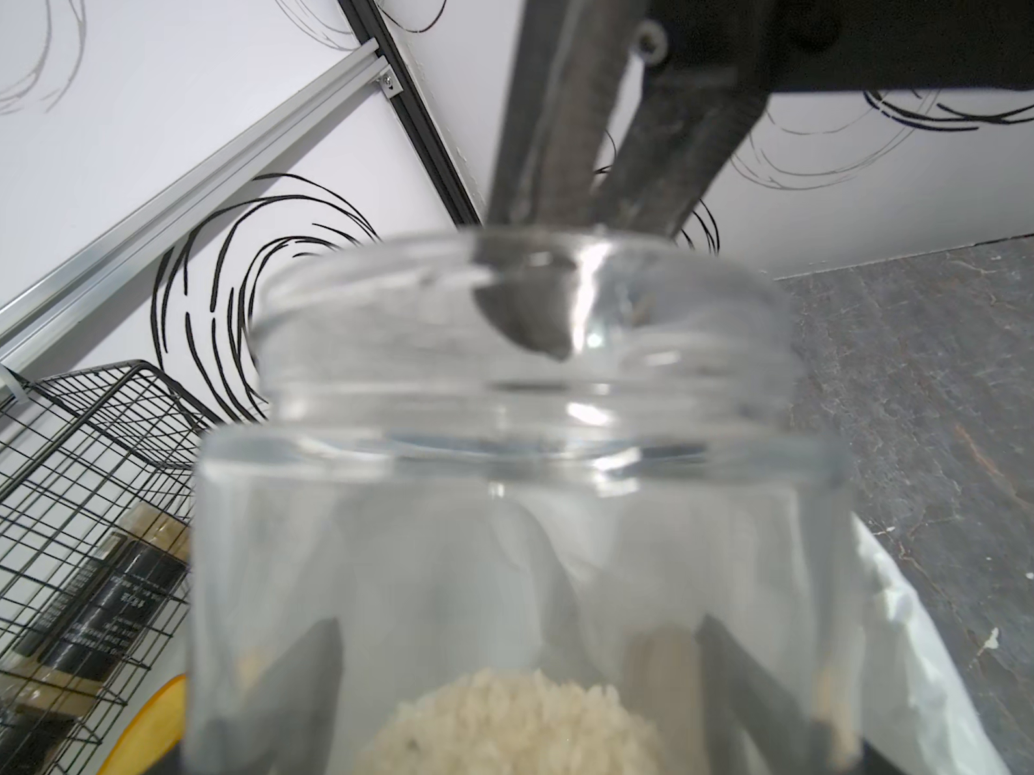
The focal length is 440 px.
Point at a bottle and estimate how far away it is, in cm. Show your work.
Position in the image: (26, 703)
Edges: (24, 632), (98, 695)
Apparent span = √((98 − 24)² + (695 − 632)²) = 97 px
Actual span ≈ 3.9 cm
Distance = focal length × actual span / apparent span = 440 × 3.9 / 97 = 17.7 cm
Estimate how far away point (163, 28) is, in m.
0.371
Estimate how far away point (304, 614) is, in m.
0.060
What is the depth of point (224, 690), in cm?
5.3
